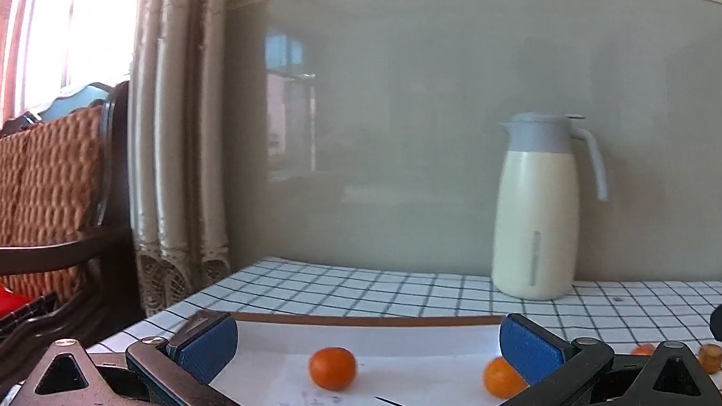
Which lies at a shorter distance from the camera: the tall cream jug or the small orange fruit at (331, 365)?
=> That's the small orange fruit.
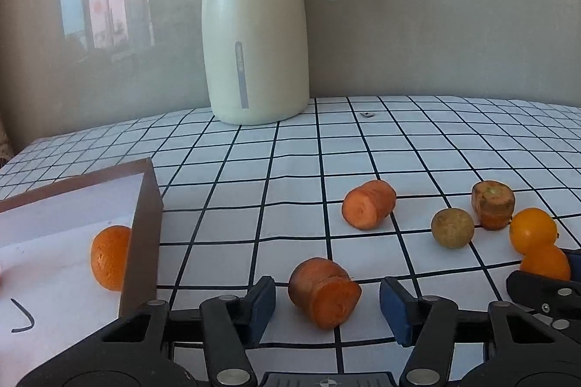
Which lies at a shorter distance from the camera: the cream thermos jug or the carrot stub at (320, 286)?
=> That's the carrot stub.
